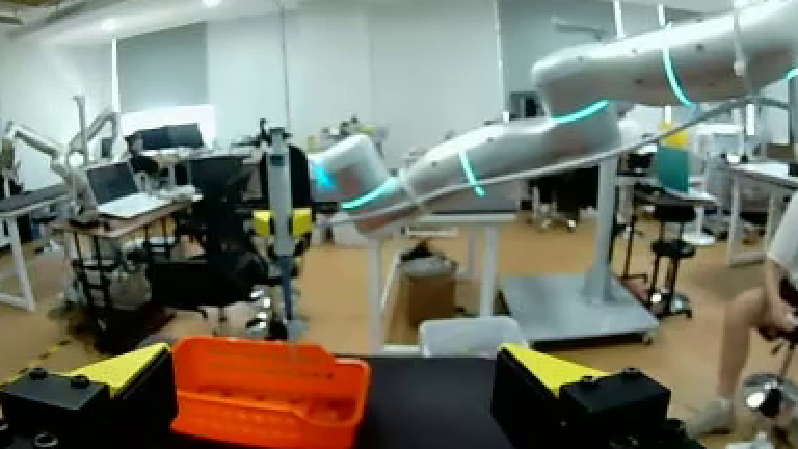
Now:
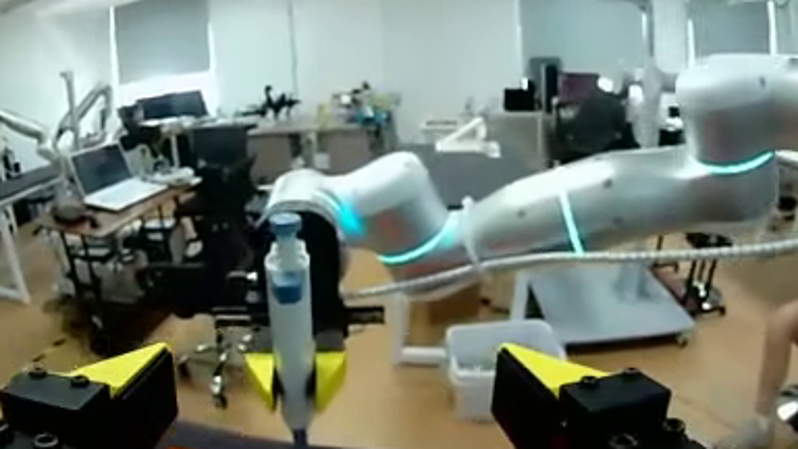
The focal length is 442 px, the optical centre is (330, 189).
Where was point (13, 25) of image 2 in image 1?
[21, 52]
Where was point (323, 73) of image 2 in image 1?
[314, 108]
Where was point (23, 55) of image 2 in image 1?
[30, 81]
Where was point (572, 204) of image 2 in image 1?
[468, 157]
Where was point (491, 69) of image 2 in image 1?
[472, 104]
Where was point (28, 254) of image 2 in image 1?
[35, 266]
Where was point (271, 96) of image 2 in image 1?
[265, 129]
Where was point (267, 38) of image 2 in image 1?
[261, 74]
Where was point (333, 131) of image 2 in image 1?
hidden
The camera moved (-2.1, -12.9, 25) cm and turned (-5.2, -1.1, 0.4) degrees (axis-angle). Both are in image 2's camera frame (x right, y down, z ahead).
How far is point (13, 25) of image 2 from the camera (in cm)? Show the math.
In image 1: (21, 52)
Lens distortion: too large to triangulate
Estimated depth ≈ 398.2 cm
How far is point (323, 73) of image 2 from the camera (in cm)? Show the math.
In image 1: (314, 108)
Lens distortion: small
Without the rotation = (314, 108) rotated by (5.2, 1.1, -0.4) degrees = (322, 66)
Shift in y = 66 − 73 = -7 px, too small to triangulate
Estimated depth ≈ 486.9 cm
